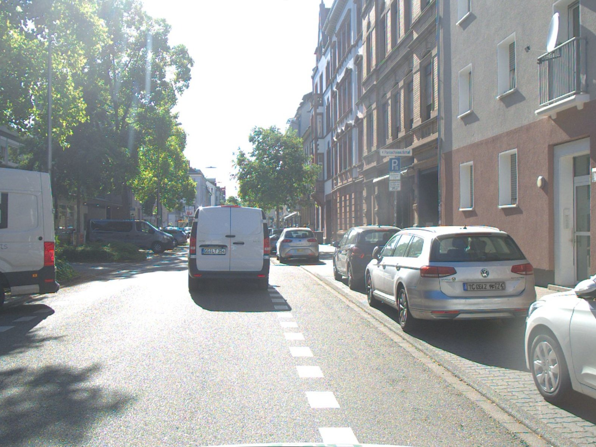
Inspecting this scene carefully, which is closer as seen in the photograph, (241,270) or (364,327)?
(364,327)

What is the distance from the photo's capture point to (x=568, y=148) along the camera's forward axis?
1329 centimetres

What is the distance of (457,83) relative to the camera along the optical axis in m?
19.4

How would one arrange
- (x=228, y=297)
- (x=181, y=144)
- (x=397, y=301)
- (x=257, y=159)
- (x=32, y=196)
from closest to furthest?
(x=397, y=301), (x=32, y=196), (x=228, y=297), (x=257, y=159), (x=181, y=144)

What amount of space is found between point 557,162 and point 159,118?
31.3m

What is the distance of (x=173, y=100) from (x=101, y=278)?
2711 centimetres

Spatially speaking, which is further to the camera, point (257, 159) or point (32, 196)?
point (257, 159)

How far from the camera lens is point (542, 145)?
14089mm

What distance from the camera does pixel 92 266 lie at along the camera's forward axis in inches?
902

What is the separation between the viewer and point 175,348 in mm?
7342

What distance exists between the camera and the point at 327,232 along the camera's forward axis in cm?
5081

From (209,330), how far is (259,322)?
1.03 m

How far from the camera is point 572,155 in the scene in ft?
44.4

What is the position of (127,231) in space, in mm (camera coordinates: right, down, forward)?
(-10451, 477, 36751)

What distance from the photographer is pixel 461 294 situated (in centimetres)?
810

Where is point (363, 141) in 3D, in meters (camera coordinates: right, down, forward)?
(3.85, -4.58, 35.27)

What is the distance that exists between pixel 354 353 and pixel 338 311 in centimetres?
352

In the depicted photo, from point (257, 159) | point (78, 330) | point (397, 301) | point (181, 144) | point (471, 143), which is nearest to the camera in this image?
point (78, 330)

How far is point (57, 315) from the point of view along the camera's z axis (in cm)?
1015

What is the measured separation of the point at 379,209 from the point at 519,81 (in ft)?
53.6

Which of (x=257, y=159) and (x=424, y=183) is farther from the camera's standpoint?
(x=257, y=159)

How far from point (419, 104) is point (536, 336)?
18955 millimetres

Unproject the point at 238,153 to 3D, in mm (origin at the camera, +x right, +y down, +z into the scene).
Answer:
(-4153, -4667, 41878)
